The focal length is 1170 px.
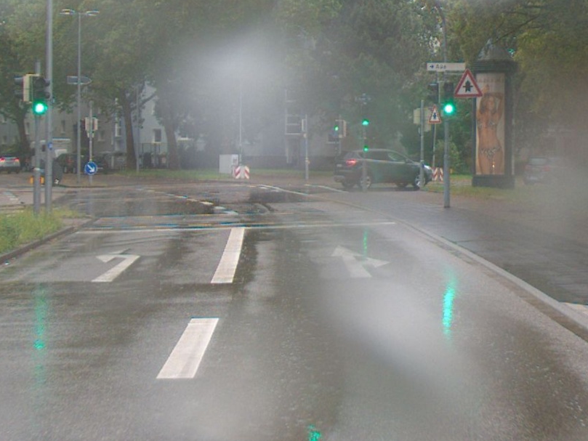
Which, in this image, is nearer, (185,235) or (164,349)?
(164,349)

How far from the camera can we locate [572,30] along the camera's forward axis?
106 ft

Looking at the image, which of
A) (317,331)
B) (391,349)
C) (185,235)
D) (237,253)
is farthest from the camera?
(185,235)

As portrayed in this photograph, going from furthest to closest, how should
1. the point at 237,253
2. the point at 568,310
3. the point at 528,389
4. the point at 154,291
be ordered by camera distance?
1. the point at 237,253
2. the point at 154,291
3. the point at 568,310
4. the point at 528,389

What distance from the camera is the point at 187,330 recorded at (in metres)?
10.5

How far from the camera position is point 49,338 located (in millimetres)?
10226

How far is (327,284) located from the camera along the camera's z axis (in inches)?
547

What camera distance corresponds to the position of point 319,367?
8593 mm

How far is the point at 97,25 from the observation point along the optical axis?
68104 millimetres

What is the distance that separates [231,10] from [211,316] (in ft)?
190

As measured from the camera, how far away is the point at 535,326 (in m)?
10.4

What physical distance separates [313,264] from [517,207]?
1408 centimetres

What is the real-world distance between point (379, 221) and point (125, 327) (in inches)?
630

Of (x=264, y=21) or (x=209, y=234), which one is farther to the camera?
(x=264, y=21)

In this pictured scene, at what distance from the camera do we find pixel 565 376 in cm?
805

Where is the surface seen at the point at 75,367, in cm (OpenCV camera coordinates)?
(-158, 101, 876)

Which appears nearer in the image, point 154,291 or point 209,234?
point 154,291

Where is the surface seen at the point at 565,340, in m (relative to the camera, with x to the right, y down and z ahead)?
(2.22, 0.94, 9.53)

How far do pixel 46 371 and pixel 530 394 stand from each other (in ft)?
11.5

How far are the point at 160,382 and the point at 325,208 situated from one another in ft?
81.6

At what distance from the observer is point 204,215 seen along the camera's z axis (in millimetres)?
29552

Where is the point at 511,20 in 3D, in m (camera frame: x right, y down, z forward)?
(7.34, -6.42, 38.95)

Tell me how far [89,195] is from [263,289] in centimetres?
4687
